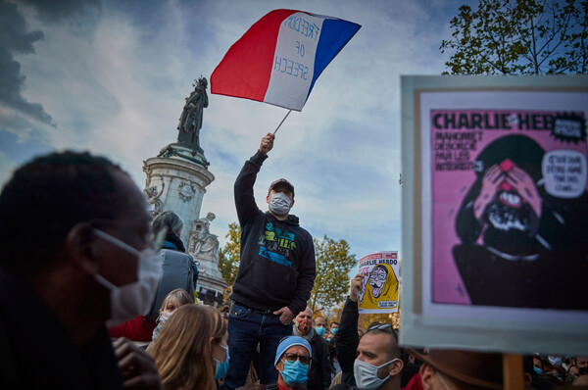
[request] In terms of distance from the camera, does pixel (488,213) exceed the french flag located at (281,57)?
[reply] no
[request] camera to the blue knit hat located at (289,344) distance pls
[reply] 3.41 m
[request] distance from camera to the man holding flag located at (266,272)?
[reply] 3.34 m
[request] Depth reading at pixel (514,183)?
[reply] 1.73 m
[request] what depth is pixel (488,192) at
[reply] 1.73 m
